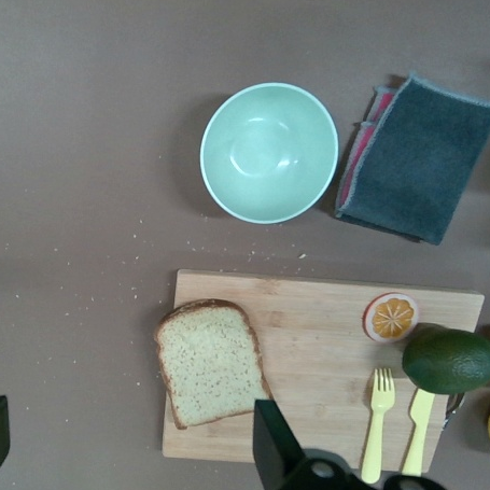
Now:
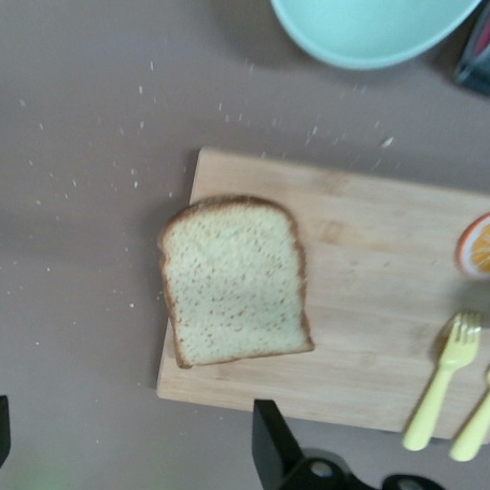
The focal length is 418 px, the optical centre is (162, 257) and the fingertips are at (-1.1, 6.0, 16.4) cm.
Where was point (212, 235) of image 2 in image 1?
[191, 329]
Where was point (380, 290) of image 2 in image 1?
[316, 356]
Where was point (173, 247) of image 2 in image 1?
[165, 339]
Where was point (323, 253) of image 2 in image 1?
[271, 334]
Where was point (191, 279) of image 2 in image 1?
[179, 361]
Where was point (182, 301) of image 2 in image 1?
[175, 377]
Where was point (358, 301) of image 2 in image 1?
[302, 366]
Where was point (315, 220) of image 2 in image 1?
[261, 311]
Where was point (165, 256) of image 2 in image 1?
[160, 346]
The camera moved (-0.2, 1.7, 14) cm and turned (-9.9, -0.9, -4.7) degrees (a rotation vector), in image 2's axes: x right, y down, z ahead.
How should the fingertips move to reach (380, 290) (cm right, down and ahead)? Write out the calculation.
Match in image 1: (316, 356)
Lens distortion: small
Without the rotation = (316, 356) rotated by (9.9, 0.9, 4.7) degrees = (314, 295)
Disparity in x = 314 - 380 = -66 px
Pixels from centre = 314 - 162 = 152 px
Depth = (focal length * move right - pixels from centre * move ahead) / disparity = (418 * (-0.2) - 152 * 14) / (-66) = (-83.6 - 2128) / (-66) = -2211.6 / (-66) = 33.5 cm
Right of the camera ≈ 17.7 cm
Down from the camera ≈ 2.7 cm
From the fingertips = (right, down, depth) - fingertips = (17.7, 2.7, 33.5) - (-1.1, 6.0, 16.4) = (18.8, -3.3, 17.1) cm
Is that point where the fingertips would close? no
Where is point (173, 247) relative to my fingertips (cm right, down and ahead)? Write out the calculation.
Match in image 1: (165, 339)
Lens distortion: small
Without the rotation = (165, 339) rotated by (9.9, 0.9, 4.7) degrees = (168, 266)
Disparity in y = 266 - 247 = 19 px
Pixels from centre = 266 - 257 = 9 px
Depth = (focal length * move down - pixels from centre * move ahead) / disparity = (418 * 1.7 - 9 * 14) / 19 = (710.6 - 126) / 19 = 584.6 / 19 = 30.8 cm
Right of the camera = (x - centre x) * depth / focal length = (173 - 162) * 30.8 / 418 = 0.8 cm
Down from the camera = (y - centre y) * depth / focal length = (247 - 257) * 30.8 / 418 = -0.7 cm
From the fingertips = (right, down, depth) - fingertips = (0.8, -0.7, 30.8) - (-1.1, 6.0, 16.4) = (1.9, -6.7, 14.4) cm
Is that point where the fingertips would close? no
